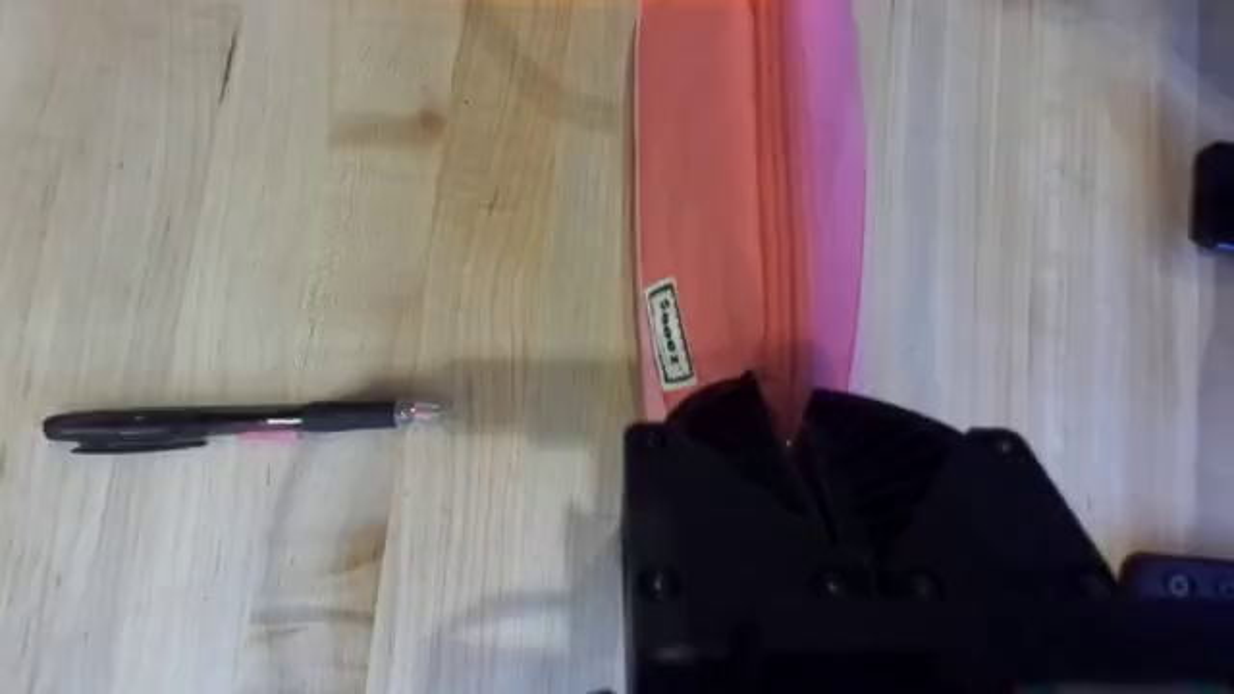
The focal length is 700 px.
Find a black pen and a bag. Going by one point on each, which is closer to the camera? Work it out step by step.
Black pen: pixel (243, 423), depth: about 26.4 cm
Bag: pixel (743, 184), depth: about 20.8 cm
Compare the depths: 20.8 < 26.4
Closer to the camera: bag
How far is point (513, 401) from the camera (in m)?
0.275
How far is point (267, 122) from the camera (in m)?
0.287
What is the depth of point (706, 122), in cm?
21.7
